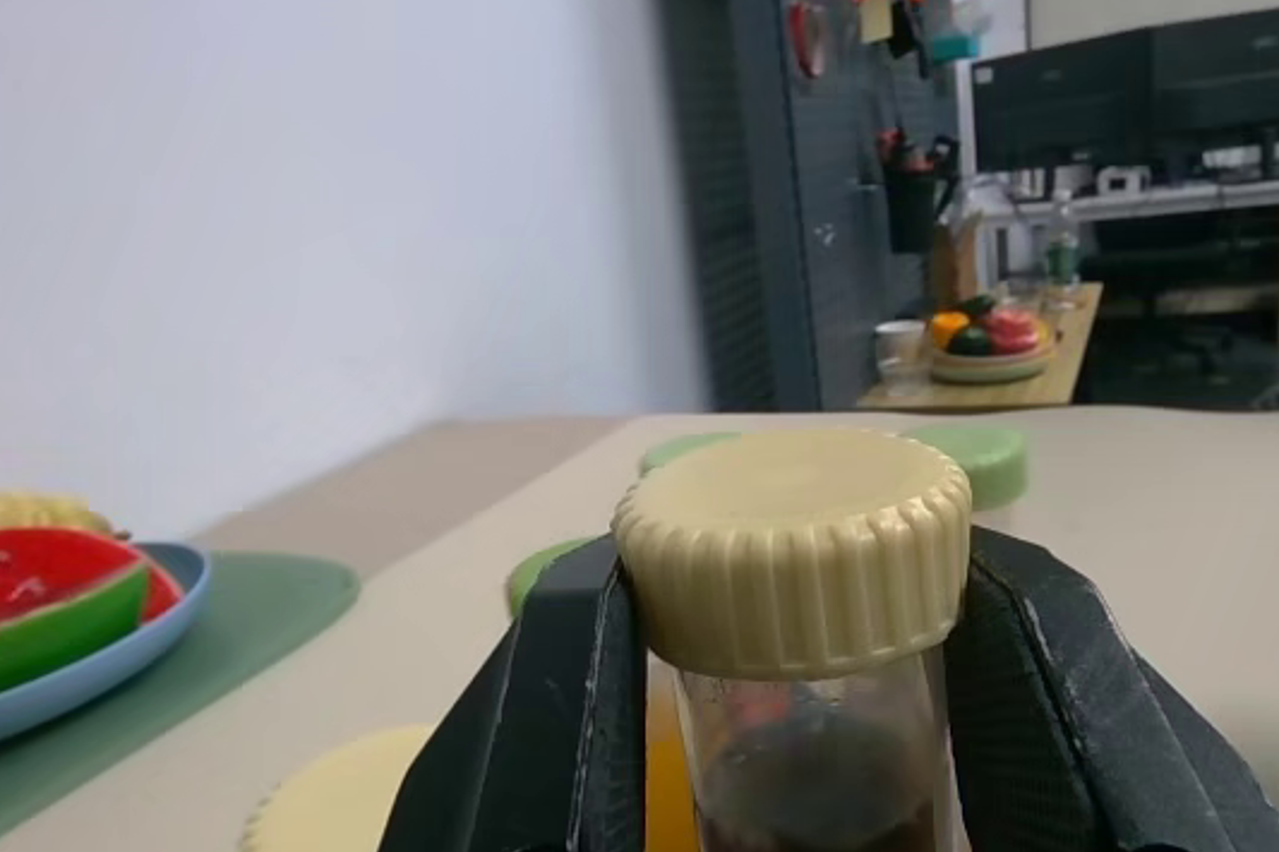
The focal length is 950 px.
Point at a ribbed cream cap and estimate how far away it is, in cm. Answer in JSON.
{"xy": [795, 555], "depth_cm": 7.4}
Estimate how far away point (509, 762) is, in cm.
6.3
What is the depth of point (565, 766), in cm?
6.2
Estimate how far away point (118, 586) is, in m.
0.414
